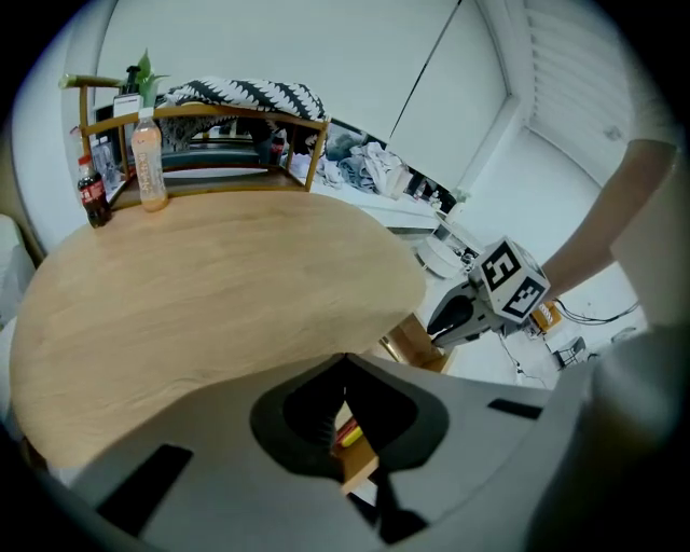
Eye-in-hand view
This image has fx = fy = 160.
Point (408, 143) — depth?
1103mm, roughly.

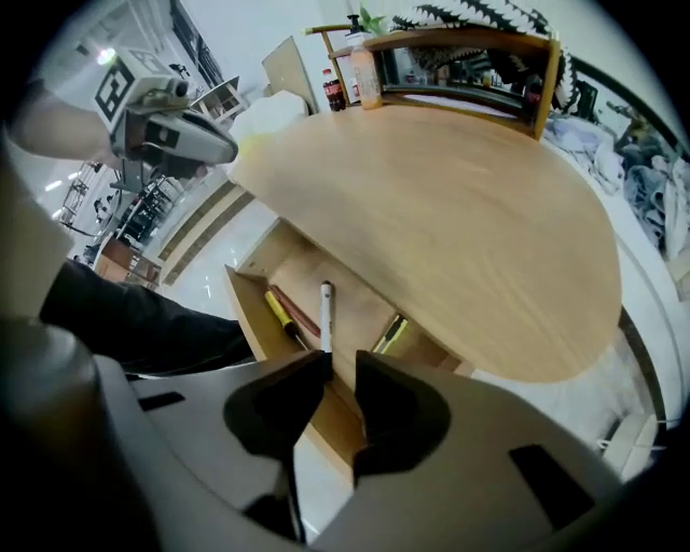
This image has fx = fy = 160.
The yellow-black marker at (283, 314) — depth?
258mm, roughly.

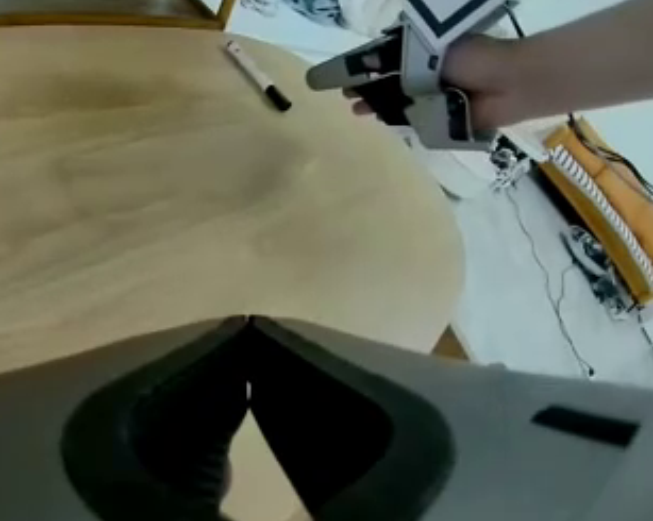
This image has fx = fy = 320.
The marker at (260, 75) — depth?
365mm, roughly.

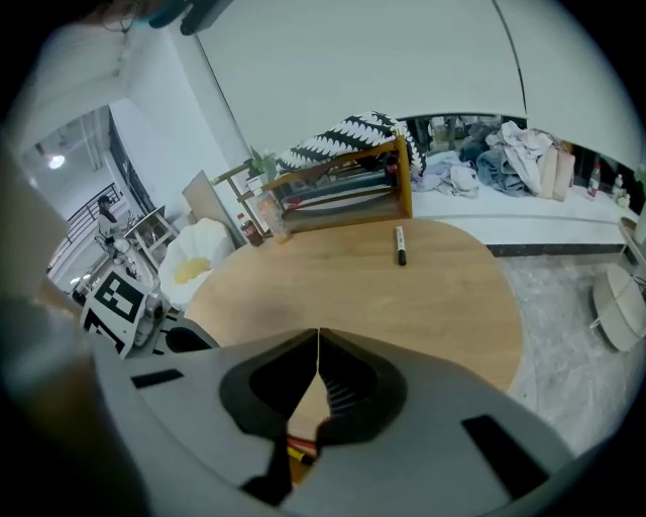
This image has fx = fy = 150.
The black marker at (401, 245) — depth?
345mm, roughly.

